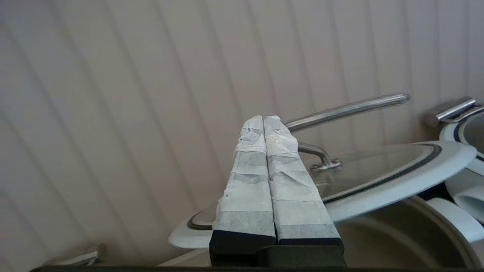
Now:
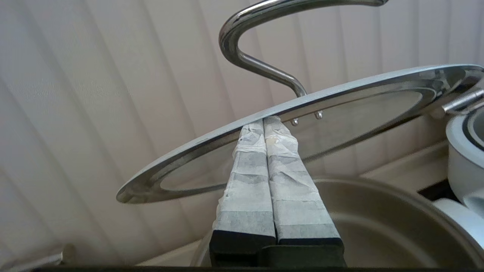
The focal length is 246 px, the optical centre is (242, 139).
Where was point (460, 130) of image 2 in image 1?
[451, 135]
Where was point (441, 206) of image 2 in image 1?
[433, 205]
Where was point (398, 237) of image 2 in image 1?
[396, 234]
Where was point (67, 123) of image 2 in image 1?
[102, 136]
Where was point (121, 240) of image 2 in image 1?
[145, 241]
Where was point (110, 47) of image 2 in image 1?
[141, 70]
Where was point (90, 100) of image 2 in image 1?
[122, 116]
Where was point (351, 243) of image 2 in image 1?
[355, 240]
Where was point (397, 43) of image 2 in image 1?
[391, 59]
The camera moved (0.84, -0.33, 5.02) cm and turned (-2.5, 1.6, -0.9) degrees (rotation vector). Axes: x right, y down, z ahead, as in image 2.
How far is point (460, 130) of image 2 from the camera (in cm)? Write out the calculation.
In image 1: (451, 135)
Lens distortion: small
Corrected for the turn = (451, 135) rotated by (2.5, -1.6, 0.9) degrees = (440, 128)
Shift in x = 440 - 460 = -20 px
Pixels from centre = 440 - 242 = 198 px
Depth = (focal length · move right - pixels from centre · move ahead) / shift = (246 · 0.84 - 198 · 5.02) / (-20) = (206.64 - 993.96) / (-20) = -787.32 / (-20) = 39.4 cm
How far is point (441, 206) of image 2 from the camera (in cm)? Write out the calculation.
In image 1: (433, 205)
Lens distortion: small
Corrected for the turn = (433, 205) rotated by (2.5, -1.6, 0.9) degrees = (419, 195)
Shift in x = 419 - 441 = -22 px
Pixels from centre = 419 - 242 = 177 px
Depth = (focal length · move right - pixels from centre · move ahead) / shift = (246 · 0.84 - 177 · 5.02) / (-22) = (206.64 - 888.54) / (-22) = -681.9 / (-22) = 31.0 cm
